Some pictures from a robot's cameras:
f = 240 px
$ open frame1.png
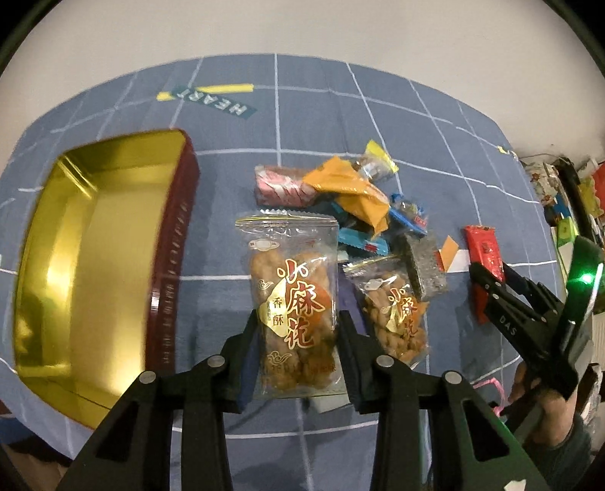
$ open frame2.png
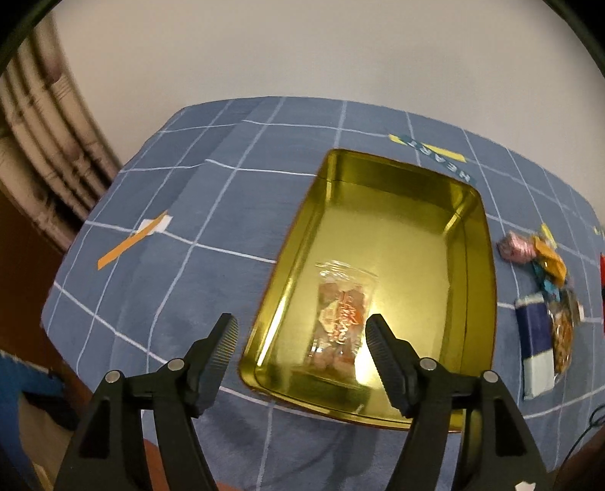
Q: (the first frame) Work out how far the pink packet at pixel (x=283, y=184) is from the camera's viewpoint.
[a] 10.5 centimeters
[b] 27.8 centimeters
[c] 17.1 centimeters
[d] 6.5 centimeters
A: [c] 17.1 centimeters
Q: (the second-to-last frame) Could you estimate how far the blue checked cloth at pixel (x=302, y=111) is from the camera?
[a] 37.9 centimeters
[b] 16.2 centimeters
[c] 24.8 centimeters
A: [c] 24.8 centimeters
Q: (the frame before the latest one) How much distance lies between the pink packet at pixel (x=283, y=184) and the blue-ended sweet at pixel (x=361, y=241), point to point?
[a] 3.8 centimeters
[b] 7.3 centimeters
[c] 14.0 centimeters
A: [b] 7.3 centimeters
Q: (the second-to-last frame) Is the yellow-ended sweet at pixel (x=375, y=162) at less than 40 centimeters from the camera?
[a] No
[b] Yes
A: [b] Yes
